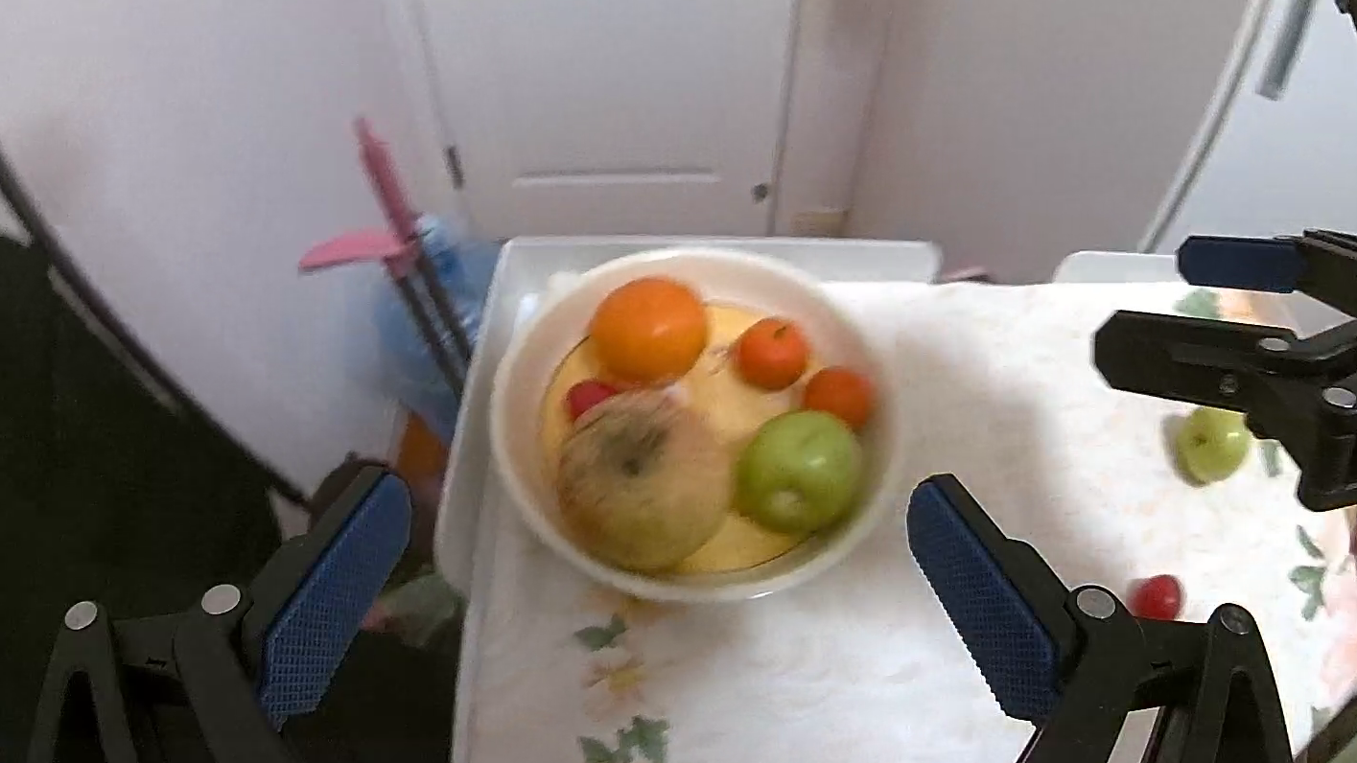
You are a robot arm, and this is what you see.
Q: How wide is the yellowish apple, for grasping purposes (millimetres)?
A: about 68 millimetres
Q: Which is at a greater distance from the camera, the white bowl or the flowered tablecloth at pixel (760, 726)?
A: the white bowl
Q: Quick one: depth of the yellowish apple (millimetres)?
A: about 218 millimetres
